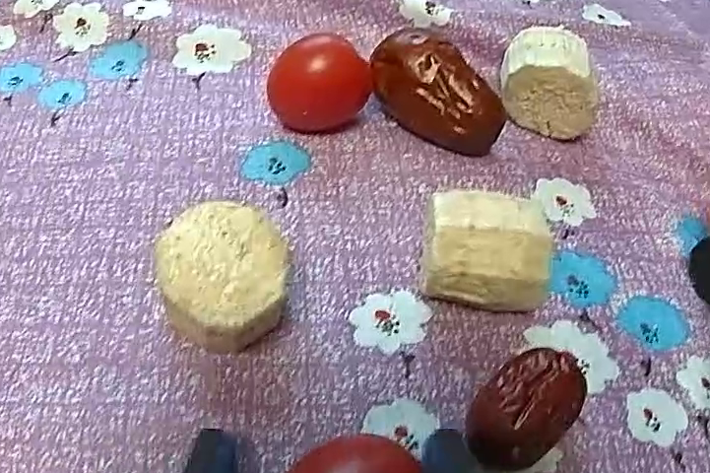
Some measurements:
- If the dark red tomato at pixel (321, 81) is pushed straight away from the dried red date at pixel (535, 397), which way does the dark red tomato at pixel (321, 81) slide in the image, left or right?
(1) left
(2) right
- 1
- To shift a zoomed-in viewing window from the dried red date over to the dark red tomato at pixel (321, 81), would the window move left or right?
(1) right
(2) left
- 2
